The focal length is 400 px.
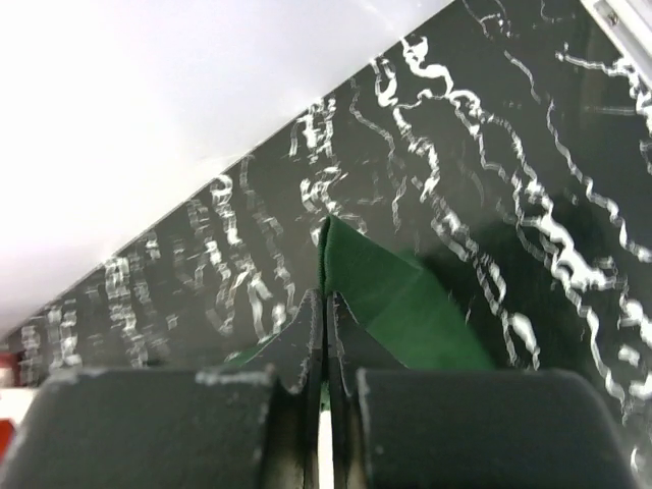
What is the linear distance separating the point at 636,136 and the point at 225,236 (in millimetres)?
385

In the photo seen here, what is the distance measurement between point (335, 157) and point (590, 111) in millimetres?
215

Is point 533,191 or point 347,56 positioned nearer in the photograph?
point 533,191

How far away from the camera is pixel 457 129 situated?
1.117 ft

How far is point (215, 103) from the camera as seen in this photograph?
370mm

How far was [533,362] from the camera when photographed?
292 millimetres

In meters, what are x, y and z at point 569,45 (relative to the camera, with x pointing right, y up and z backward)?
(0.186, 0.158, -0.306)

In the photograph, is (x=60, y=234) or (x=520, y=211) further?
(x=60, y=234)

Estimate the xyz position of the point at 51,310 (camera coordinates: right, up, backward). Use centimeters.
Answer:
(-43.7, -9.6, -61.8)

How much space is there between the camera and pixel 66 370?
579 mm

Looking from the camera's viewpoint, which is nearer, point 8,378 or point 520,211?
point 520,211

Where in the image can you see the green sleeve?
[397, 301]

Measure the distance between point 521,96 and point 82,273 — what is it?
1.955 feet

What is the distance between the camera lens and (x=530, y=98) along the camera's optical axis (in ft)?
1.03

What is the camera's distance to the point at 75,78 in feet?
0.97

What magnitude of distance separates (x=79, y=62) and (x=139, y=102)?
5.5cm

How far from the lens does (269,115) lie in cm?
41.1

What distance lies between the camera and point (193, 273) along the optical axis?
0.47 meters
